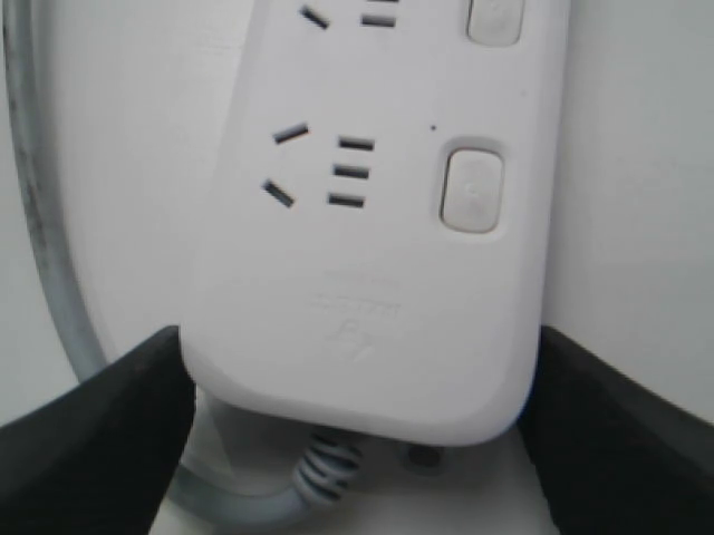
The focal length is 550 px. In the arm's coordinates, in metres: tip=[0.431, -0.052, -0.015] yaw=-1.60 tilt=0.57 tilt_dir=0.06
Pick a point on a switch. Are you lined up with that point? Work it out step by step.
Switch: at (474, 173)
Spot straight below the gripper: (362, 389)
Offset right in the image: about 0.022 m
Offset up in the image: about 0.040 m
Image right, in the arm's axes = (cos(yaw), sin(yaw)) = (cos(-1.60), sin(-1.60)) = (-0.029, -1.000)
Image up, in the arm's axes = (-sin(yaw), cos(yaw)) = (1.000, -0.029)
Move = offset right * image right + offset up * image up = 0.022 * (-0.029, -1.000) + 0.040 * (1.000, -0.029) = (0.039, -0.023) m
New position = tip + move = (0.431, -0.052) + (0.039, -0.023) = (0.470, -0.075) m
Length of the move = sqrt(0.039^2 + (-0.023)^2) = 0.045 m
Lined up (within 0.02 m)? 0.045 >= 0.02, so no
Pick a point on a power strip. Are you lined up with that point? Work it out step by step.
Power strip: at (368, 289)
Spot straight below the gripper: (362, 389)
Offset right in the image: about 0.002 m
Offset up in the image: about 0.018 m
Image right, in the arm's axes = (cos(yaw), sin(yaw)) = (cos(-1.60), sin(-1.60)) = (-0.029, -1.000)
Image up, in the arm's axes = (-sin(yaw), cos(yaw)) = (1.000, -0.029)
Move = offset right * image right + offset up * image up = 0.002 * (-0.029, -1.000) + 0.018 * (1.000, -0.029) = (0.018, -0.003) m
New position = tip + move = (0.431, -0.052) + (0.018, -0.003) = (0.449, -0.055) m
Length of the move = sqrt(0.018^2 + (-0.003)^2) = 0.018 m
Lined up (within 0.02 m)? 0.018 < 0.02, so yes
